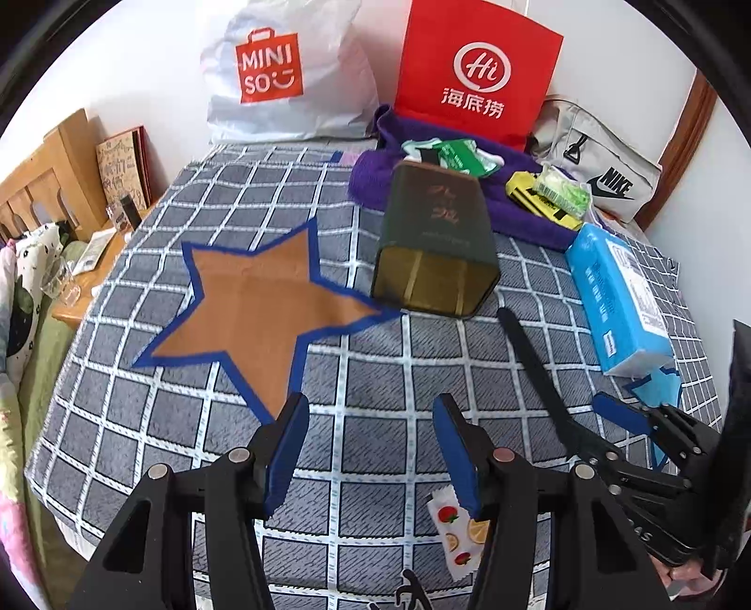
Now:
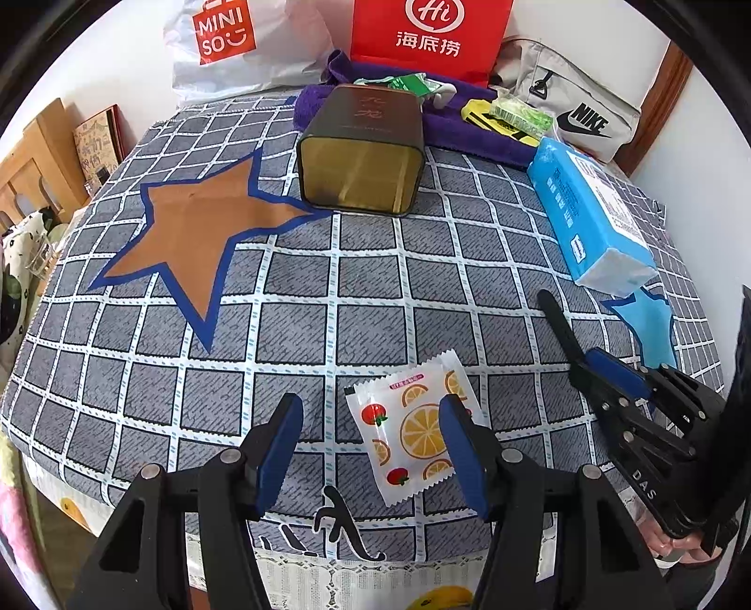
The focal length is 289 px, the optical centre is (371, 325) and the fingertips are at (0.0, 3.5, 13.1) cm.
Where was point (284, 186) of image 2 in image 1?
[348, 275]
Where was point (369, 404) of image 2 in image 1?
[443, 506]
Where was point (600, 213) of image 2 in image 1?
[633, 312]
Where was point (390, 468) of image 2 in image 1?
[458, 553]
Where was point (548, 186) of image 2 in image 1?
[587, 275]
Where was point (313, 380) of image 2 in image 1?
[395, 487]
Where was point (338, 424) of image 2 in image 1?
[417, 522]
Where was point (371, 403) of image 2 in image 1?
[446, 505]
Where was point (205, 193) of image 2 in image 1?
[261, 270]
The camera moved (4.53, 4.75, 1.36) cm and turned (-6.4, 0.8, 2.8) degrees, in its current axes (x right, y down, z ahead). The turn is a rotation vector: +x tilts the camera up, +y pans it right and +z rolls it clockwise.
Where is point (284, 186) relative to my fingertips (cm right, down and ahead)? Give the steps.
Same point in image 1: (348, 275)
Lens distortion: too large to triangulate
Estimated depth ~ 20.2 cm
Right of the camera ~ -6.9 cm
Down from the camera ~ -11.1 cm
From the fingertips = (right, down, depth) - fingertips = (-6.9, -11.1, 20.2) - (0.0, 3.5, 13.1) = (-6.9, -14.6, 7.1) cm
If I closed now, would that point be between the fingertips? no
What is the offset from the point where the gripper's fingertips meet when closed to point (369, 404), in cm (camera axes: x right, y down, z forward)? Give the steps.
Same point in image 1: (443, 506)
Lens distortion: too large to triangulate
Estimated depth ~ 13.5 cm
Right of the camera = (x - centre x) * depth / focal length = (369 - 371) * 13.5 / 289 = -0.1 cm
Down from the camera = (y - centre y) * depth / focal length = (404 - 325) * 13.5 / 289 = 3.7 cm
From the fingertips = (right, down, depth) - fingertips = (-0.1, 3.7, 13.5) - (0.0, 3.5, 13.1) = (-0.1, 0.2, 0.4) cm
If I closed now, would that point be between the fingertips? yes
